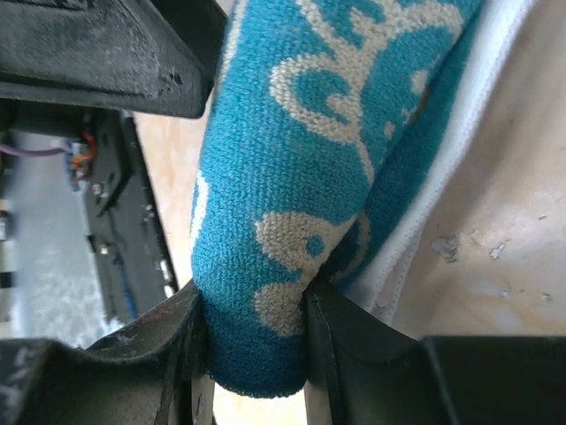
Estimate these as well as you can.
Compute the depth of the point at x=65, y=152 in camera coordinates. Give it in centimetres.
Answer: 41.1 cm
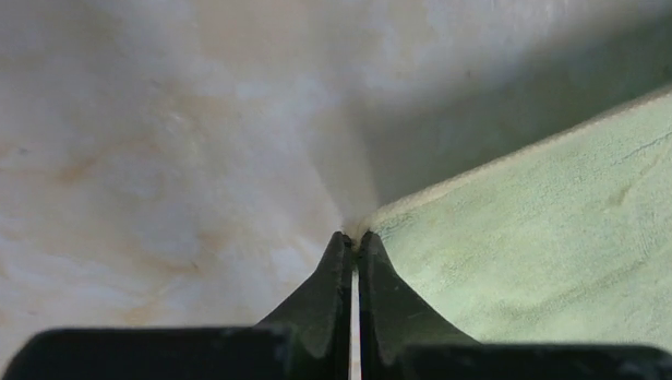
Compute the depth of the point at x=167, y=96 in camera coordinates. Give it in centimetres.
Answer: 17.4 cm
